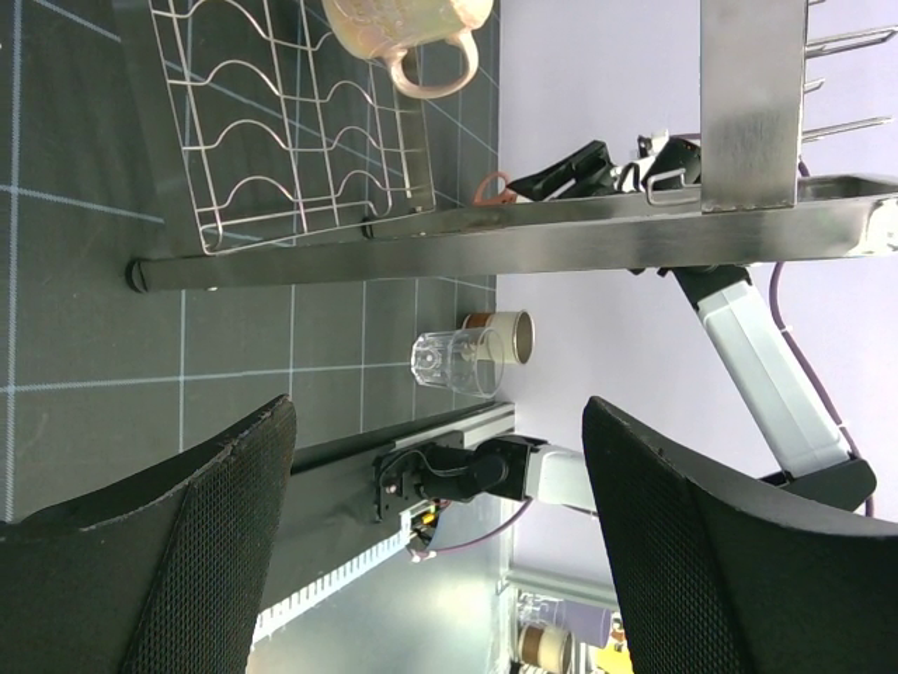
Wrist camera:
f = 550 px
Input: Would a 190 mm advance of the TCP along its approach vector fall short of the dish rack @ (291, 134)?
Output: Yes
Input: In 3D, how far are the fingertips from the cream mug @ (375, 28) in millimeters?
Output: 395 mm, roughly.
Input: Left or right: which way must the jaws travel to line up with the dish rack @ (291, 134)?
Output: Pretty sure it's left.
